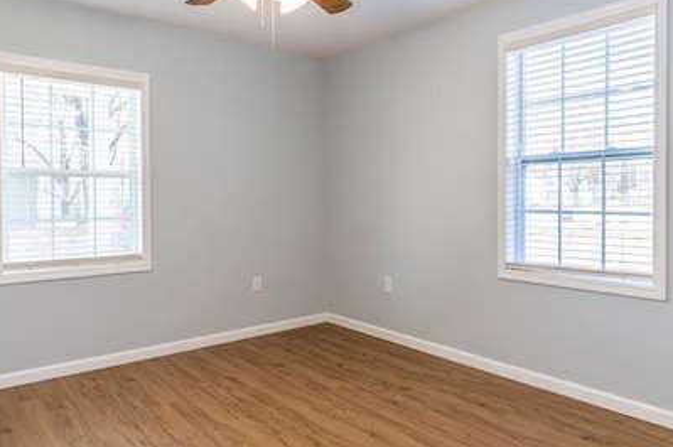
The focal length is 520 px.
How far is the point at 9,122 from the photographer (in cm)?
336

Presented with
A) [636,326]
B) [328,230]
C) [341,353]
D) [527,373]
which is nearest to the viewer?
[636,326]

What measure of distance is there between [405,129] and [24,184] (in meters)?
2.75

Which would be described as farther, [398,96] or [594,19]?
[398,96]

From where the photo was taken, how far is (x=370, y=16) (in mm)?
3801

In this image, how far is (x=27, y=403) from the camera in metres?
3.03

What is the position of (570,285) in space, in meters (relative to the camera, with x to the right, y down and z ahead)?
(1.40, 0.38, 3.09)

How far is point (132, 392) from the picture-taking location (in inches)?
126

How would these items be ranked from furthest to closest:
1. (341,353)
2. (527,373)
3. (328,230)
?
1. (328,230)
2. (341,353)
3. (527,373)

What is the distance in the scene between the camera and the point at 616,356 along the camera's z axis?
9.48ft

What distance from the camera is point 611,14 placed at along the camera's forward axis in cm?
290

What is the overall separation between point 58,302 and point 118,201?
82cm

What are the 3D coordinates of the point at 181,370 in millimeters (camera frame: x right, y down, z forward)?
(-1090, 1035, 3614)

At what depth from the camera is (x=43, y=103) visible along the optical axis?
3488 millimetres

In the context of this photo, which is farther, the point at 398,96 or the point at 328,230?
the point at 328,230

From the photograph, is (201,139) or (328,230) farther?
(328,230)

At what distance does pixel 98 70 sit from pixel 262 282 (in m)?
2.08

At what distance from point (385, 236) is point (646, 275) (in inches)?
80.2

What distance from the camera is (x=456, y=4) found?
3.57 m

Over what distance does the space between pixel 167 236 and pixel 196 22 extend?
5.34 ft

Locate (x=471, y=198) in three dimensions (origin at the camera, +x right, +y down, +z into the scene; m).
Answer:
(0.95, -0.17, 3.67)

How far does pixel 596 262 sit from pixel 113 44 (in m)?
3.50

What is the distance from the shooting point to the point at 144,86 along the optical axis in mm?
3879
